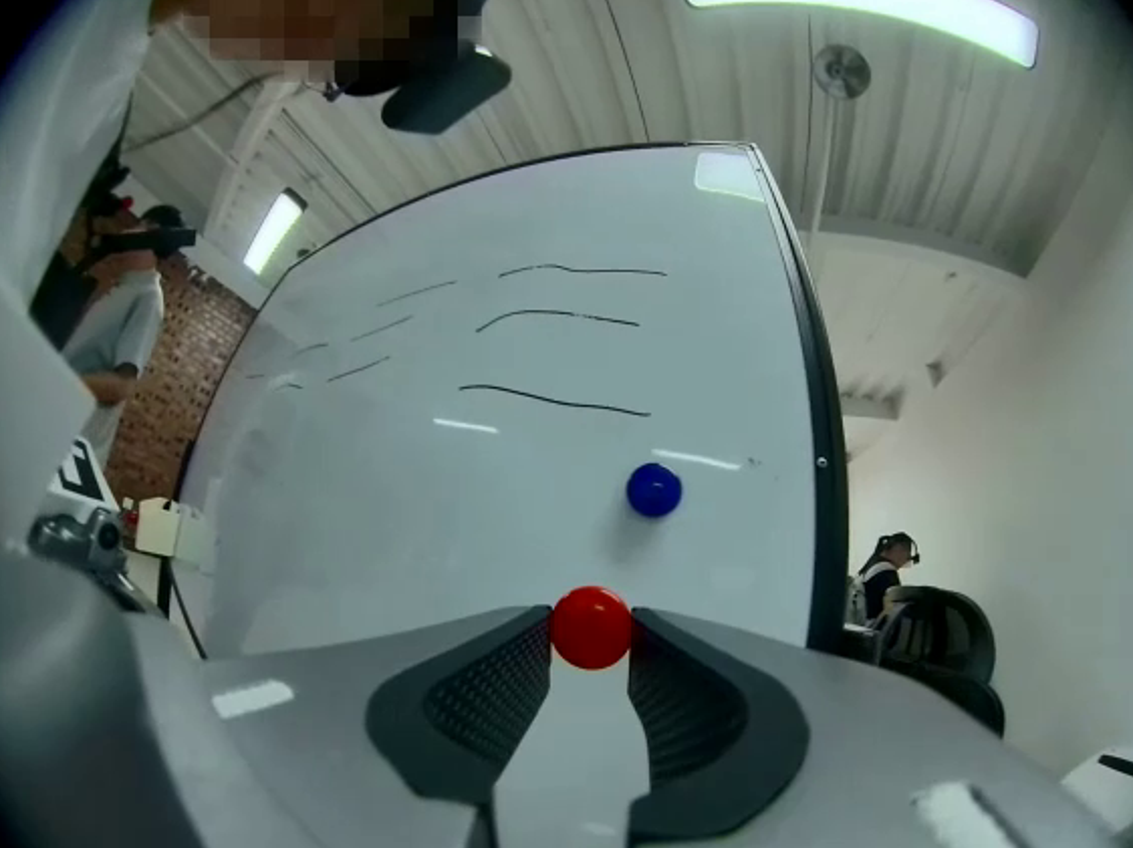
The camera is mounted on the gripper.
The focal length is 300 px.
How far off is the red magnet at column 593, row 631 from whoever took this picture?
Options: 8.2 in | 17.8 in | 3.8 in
3.8 in
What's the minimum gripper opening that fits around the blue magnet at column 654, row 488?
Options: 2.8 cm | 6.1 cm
2.8 cm
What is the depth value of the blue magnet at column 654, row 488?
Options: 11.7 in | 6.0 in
6.0 in
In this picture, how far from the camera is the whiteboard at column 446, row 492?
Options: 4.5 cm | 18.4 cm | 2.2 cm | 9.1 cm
18.4 cm
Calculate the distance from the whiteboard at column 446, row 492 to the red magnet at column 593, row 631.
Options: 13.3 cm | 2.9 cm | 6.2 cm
13.3 cm
